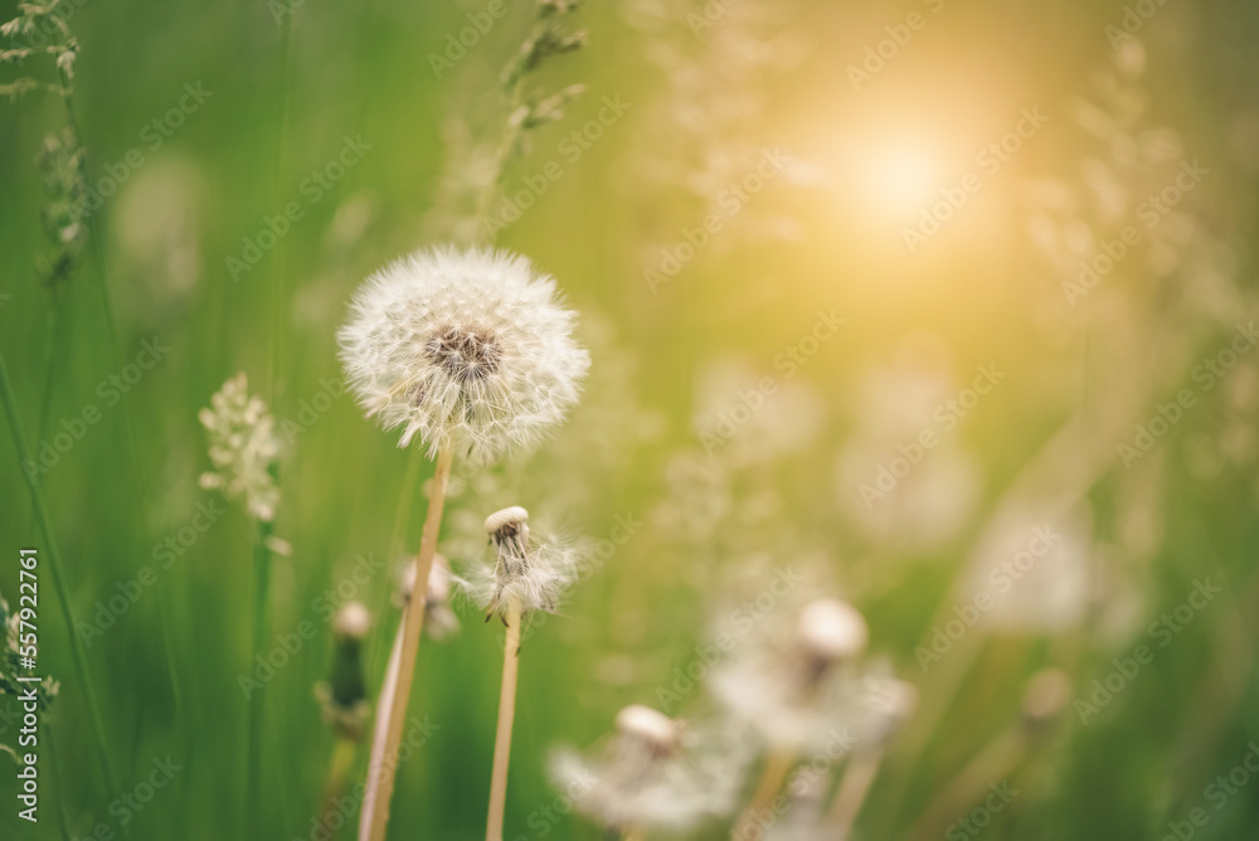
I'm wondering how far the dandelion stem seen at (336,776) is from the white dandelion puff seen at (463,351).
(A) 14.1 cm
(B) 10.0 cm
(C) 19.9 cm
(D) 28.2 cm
B
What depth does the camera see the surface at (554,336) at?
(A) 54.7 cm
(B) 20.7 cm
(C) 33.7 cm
B
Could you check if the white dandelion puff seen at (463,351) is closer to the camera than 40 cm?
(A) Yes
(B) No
A
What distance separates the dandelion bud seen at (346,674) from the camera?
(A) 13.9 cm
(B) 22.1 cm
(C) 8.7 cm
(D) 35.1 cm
B
